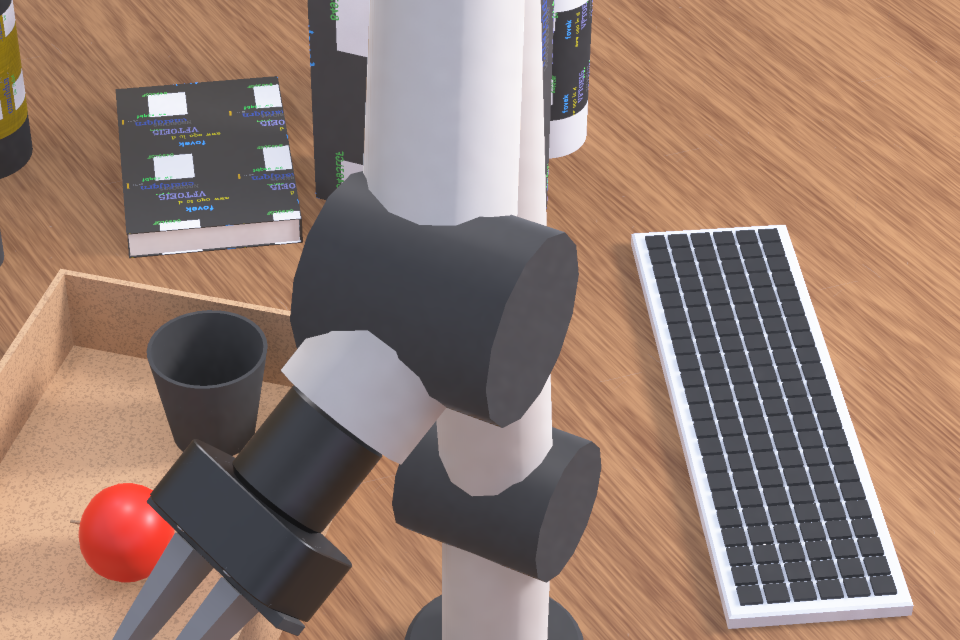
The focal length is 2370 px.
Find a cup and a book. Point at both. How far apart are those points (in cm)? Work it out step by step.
Cup: at (207, 362), depth ≈ 179.3 cm
Book: at (206, 167), depth ≈ 201.2 cm
Offset in the image plane ≈ 16.3 cm
Depth offset = 201.2 − 179.3 = 21.9 cm
Straight-line distance = √(offset in the image plane² + depth offset²) = √(16.3² + 21.9²) = 27.3 cm
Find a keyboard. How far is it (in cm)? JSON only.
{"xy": [766, 431], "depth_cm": 177.9}
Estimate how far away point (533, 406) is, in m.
1.405
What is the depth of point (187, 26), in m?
2.225
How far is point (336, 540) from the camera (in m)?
1.711
